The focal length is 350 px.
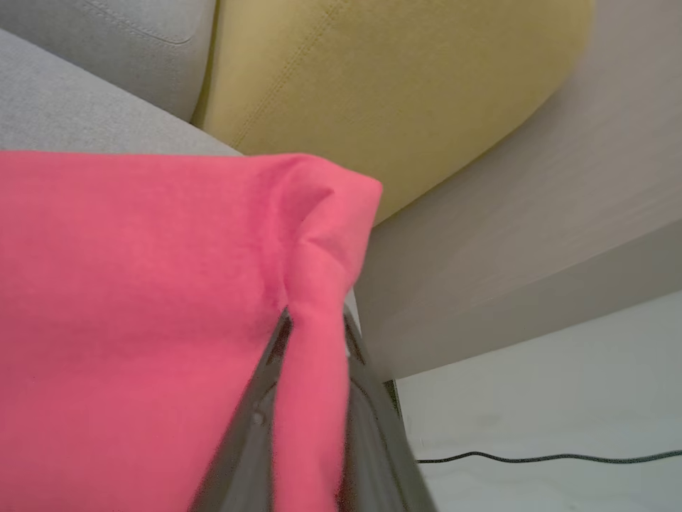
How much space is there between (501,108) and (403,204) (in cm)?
17.4

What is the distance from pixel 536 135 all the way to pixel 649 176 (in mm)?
130

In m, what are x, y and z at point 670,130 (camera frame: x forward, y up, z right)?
(0.378, 0.127, 0.335)

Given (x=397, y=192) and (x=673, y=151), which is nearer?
(x=673, y=151)

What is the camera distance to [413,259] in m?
0.543

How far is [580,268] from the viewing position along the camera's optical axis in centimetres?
42.4

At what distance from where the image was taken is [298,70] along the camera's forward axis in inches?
14.47

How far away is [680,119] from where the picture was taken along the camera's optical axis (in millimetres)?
374

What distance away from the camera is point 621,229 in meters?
0.386

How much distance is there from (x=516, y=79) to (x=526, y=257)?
0.199 m

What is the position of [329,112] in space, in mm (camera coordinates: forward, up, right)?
(393, 156, -13)

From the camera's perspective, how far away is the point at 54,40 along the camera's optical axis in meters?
0.331

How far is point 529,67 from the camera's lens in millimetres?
397

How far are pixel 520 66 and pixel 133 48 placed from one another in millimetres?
416

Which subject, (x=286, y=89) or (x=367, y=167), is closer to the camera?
(x=286, y=89)

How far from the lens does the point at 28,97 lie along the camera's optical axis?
0.705 ft

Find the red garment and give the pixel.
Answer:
(70, 321)
